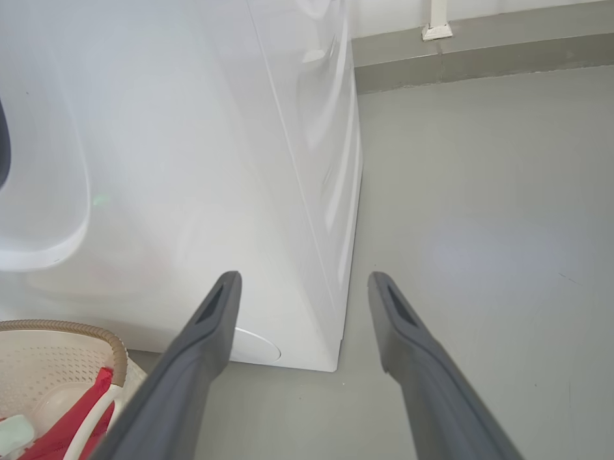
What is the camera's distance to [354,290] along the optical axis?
0.442 metres

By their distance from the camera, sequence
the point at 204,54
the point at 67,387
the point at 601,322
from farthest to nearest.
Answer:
the point at 67,387, the point at 601,322, the point at 204,54

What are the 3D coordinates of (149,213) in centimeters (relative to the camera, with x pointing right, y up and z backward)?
(-9.0, 0.9, -17.9)

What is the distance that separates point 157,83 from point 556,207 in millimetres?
542

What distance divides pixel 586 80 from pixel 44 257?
96.8 centimetres

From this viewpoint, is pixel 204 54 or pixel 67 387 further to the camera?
pixel 67 387

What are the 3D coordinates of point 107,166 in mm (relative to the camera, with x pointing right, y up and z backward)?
(-102, 32, -157)

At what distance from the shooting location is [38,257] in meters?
0.265

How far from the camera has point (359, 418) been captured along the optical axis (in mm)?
325

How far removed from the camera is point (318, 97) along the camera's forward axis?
264mm

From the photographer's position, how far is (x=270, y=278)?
207 millimetres

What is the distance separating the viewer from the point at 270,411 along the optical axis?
348mm

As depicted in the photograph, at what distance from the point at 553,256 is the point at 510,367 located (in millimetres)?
171

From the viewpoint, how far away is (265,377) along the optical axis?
14.77 inches

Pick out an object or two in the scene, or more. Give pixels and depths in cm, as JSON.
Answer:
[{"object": "wall skirting", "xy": [529, 41], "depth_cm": 69.1}]

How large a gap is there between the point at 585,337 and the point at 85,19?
18.83 inches

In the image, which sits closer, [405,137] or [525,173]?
[525,173]

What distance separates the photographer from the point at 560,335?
345 millimetres
